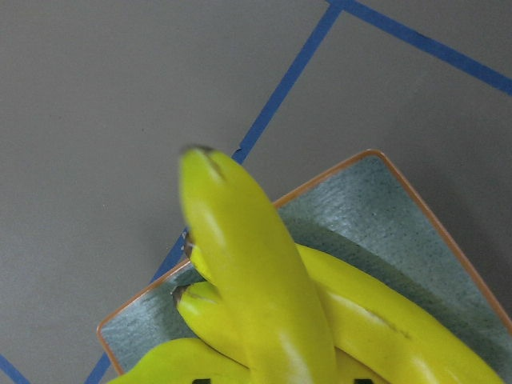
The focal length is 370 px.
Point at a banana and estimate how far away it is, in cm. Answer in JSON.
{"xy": [264, 283], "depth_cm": 17.4}
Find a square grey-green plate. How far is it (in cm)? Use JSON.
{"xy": [358, 212], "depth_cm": 21.3}
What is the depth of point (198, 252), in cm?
20.0
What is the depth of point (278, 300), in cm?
17.4
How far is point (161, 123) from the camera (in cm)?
30.6
